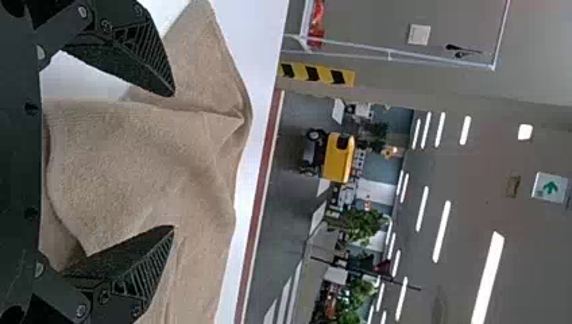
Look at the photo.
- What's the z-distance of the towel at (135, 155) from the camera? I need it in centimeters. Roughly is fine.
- 26 centimeters.
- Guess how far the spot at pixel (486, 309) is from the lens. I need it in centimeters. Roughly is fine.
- 346 centimeters.
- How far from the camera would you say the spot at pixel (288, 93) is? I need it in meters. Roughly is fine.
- 3.42 meters.
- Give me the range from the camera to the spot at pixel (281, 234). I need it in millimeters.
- 4407 millimeters.
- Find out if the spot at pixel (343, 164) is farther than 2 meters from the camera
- Yep.
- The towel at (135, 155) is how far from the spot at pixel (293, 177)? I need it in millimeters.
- 4256 millimeters.
